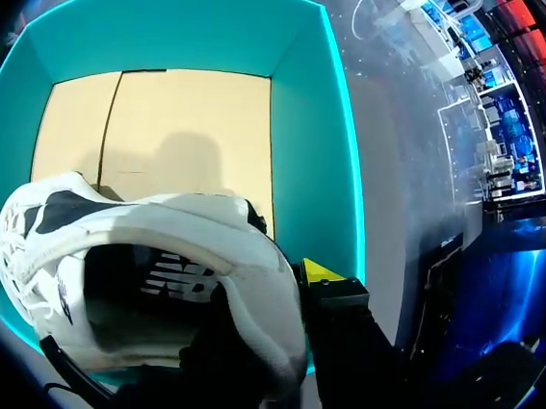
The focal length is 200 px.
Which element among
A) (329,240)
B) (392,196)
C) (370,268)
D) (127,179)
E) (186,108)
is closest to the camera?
(329,240)

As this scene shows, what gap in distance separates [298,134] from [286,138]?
24 mm

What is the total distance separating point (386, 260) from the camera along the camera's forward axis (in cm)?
31.5

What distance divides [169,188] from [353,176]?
18.0 cm

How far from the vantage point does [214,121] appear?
216 mm

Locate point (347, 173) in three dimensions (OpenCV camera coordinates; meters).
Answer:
(0.045, -0.018, 0.117)

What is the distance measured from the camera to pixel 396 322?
32.7cm

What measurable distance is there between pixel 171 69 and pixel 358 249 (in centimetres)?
27.9

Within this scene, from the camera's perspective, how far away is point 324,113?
0.136 meters

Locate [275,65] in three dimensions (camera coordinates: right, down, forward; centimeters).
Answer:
(0.1, -17.4, 21.6)

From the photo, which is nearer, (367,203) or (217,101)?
(217,101)

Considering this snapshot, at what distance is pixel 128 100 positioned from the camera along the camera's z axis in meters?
0.177

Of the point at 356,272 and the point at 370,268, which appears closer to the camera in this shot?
the point at 356,272

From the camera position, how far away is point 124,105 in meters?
0.175

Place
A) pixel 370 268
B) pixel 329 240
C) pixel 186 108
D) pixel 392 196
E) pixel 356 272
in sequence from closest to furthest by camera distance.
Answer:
pixel 356 272
pixel 329 240
pixel 186 108
pixel 370 268
pixel 392 196

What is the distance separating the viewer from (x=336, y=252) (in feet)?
0.423

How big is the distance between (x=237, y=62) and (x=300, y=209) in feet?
0.628

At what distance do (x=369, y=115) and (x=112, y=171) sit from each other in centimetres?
41.0

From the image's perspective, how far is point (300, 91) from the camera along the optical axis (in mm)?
166

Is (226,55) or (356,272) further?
(226,55)

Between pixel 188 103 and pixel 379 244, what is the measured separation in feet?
1.164

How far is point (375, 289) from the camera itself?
30.2 cm

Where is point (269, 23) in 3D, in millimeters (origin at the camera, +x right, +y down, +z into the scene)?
(-8, -178, 143)
